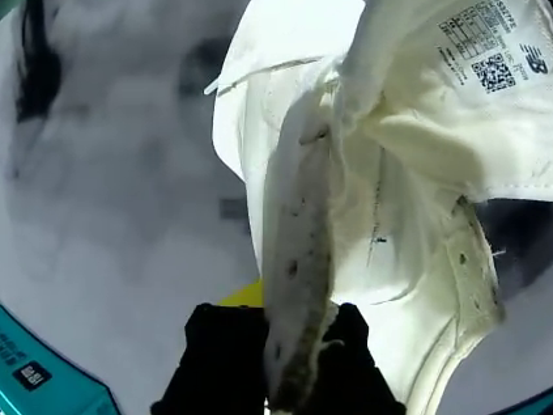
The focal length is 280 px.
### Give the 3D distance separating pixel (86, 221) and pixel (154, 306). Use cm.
10.8 cm.

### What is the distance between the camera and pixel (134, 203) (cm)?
21.6 cm.

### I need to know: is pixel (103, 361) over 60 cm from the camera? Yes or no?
No.

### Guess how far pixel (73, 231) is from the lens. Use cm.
23.7 cm.

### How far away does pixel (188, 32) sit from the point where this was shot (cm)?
18.8 cm.

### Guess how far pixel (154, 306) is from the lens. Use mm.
227 mm.

